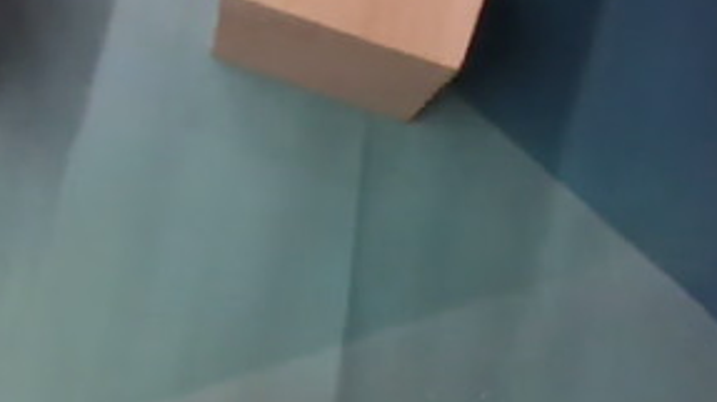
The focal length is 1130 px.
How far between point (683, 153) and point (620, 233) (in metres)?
0.029

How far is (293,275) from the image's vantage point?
1.006 feet

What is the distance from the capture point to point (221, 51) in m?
0.302

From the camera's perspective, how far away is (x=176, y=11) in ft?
1.017

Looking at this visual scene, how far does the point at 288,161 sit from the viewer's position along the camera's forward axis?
1.018 feet

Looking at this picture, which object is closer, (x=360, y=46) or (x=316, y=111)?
(x=360, y=46)

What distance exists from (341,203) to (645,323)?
0.089 m

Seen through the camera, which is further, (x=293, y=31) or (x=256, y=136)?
(x=256, y=136)

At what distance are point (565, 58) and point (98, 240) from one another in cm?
13.9

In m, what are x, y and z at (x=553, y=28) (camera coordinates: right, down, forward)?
(0.053, -0.048, 0.328)

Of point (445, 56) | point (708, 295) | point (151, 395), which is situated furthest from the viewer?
point (708, 295)

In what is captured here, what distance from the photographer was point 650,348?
32.2cm

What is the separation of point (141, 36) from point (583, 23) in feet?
0.404

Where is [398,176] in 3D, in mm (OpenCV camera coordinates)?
(11, -7, 315)

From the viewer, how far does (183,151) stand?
0.306 metres

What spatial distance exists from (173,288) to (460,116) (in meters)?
0.093

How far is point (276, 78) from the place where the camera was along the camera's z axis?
312mm

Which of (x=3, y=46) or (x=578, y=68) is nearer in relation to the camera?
(x=3, y=46)

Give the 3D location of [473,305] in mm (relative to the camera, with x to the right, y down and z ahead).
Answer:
(31, 29, 314)

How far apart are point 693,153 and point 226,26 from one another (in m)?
0.138

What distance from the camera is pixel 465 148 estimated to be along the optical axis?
0.320m

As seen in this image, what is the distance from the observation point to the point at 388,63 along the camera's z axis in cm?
27.1

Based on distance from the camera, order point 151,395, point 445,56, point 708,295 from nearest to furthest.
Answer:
point 445,56 < point 151,395 < point 708,295
